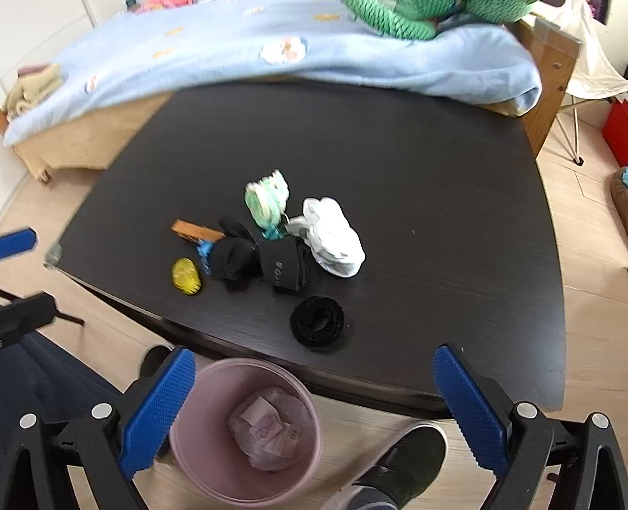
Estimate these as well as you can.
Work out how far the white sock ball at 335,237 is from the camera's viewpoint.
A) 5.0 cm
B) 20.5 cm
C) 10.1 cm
B
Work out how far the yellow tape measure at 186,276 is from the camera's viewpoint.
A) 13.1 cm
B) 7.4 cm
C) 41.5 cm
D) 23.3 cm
D
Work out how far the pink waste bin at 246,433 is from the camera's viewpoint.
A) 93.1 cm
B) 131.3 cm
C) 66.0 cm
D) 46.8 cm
D
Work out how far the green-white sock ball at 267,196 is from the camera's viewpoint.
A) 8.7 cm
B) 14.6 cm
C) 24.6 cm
C
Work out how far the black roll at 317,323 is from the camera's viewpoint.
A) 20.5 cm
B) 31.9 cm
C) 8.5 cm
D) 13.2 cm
A
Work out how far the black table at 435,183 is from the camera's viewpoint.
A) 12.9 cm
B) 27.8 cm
B
